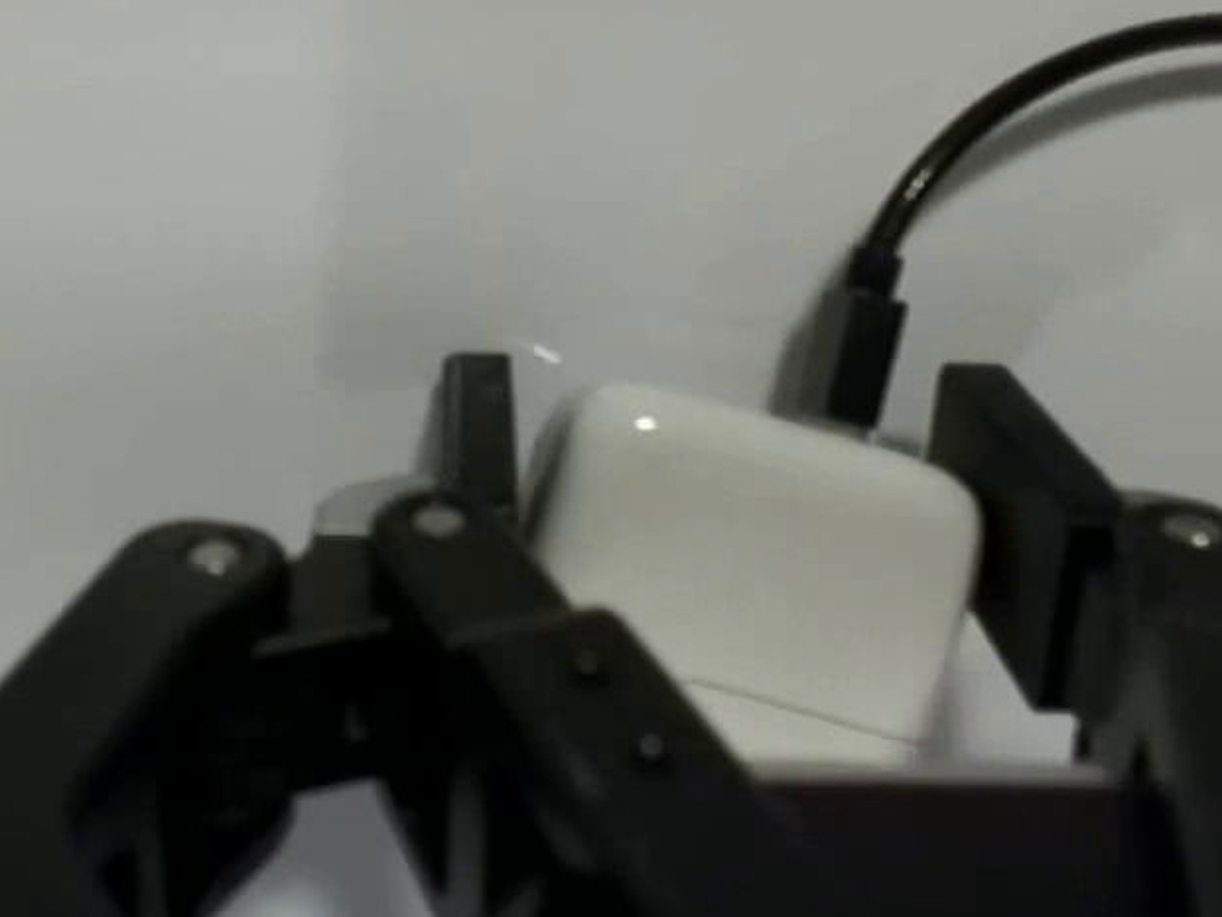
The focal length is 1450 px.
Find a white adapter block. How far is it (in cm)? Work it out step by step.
Pixel: (773, 543)
Edge pixels: (539, 530), (952, 640)
Span in the image = √((952 − 539)² + (640 − 530)²) = 427 px
Actual span ≈ 4.4 cm
Distance = focal length × actual span ÷ span in the image = 1450 × 4.4 ÷ 427 = 14.9 cm
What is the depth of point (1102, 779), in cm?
9.7
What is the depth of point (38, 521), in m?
0.162
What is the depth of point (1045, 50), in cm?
18.3
